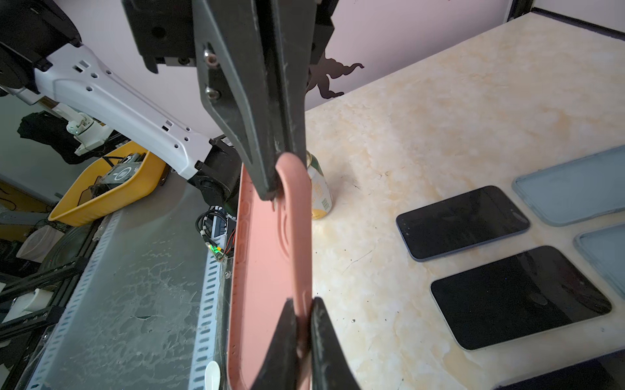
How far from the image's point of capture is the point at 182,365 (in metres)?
0.327

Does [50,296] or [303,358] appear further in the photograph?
[50,296]

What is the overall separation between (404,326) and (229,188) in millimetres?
297

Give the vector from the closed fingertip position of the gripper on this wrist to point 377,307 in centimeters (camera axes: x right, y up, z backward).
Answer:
(9.8, -10.0, -19.3)

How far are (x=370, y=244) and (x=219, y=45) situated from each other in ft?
1.048

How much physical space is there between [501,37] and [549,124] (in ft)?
0.936

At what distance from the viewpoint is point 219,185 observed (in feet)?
1.130

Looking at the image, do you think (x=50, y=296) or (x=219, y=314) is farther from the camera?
(x=50, y=296)

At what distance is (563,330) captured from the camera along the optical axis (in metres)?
0.220

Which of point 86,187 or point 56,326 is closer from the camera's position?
point 56,326

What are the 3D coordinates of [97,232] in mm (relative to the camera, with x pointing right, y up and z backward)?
(-586, -127, -623)

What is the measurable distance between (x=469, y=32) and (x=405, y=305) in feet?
2.283

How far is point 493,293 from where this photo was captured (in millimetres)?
248

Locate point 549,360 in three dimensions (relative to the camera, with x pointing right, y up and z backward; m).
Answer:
(0.239, -0.160, -0.213)

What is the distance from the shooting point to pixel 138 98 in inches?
11.94

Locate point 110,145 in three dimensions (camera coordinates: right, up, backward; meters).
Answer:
(-0.889, 0.170, -1.006)

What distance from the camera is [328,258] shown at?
346 mm

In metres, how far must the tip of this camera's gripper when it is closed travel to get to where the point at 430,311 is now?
0.249

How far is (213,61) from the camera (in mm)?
98

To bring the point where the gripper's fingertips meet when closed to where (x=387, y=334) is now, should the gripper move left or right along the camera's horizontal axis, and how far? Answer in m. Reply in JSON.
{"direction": "right", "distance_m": 0.104}

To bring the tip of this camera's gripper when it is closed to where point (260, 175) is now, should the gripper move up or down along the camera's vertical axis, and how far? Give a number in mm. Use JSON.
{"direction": "up", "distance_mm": 54}

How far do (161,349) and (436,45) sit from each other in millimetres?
891

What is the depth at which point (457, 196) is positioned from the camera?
0.323m

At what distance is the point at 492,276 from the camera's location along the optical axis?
0.257 meters

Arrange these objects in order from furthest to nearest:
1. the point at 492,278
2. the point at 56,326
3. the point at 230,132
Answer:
the point at 56,326 > the point at 492,278 > the point at 230,132

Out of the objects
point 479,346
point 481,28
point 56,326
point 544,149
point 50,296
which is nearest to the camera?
point 479,346

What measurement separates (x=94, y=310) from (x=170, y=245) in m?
0.182
